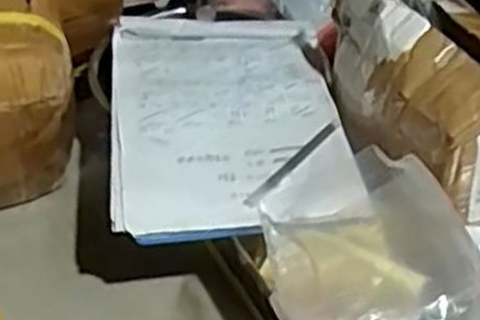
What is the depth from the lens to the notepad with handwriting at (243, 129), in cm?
77.3
